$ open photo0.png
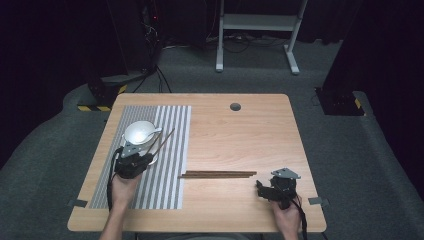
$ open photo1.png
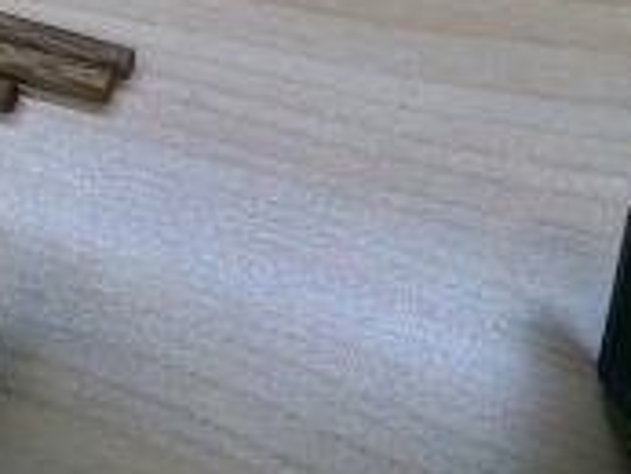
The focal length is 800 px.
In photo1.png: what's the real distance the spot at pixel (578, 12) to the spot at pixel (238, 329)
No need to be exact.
From the spot at pixel (578, 12) to the spot at pixel (238, 329) it is 3 inches.
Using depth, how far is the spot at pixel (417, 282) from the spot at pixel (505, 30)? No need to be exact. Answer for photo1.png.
The direct distance between the spot at pixel (417, 282) and the spot at pixel (505, 30) works out to 2 inches.
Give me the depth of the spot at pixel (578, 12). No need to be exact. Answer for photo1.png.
The camera depth at the spot at pixel (578, 12) is 5 inches.
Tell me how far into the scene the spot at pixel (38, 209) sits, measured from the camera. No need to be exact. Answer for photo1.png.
The camera sees the spot at pixel (38, 209) at a depth of 4 inches.
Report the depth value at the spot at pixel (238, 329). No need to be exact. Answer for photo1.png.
Along the camera's viewing axis, the spot at pixel (238, 329) is 4 inches out.
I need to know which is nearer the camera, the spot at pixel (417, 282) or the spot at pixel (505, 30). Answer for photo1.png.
Checking the spot at pixel (417, 282) against the spot at pixel (505, 30), the one with less depth is the spot at pixel (417, 282).
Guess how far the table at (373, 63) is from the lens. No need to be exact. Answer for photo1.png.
Seen from the camera, the table at (373, 63) lies at a depth of 5 inches.
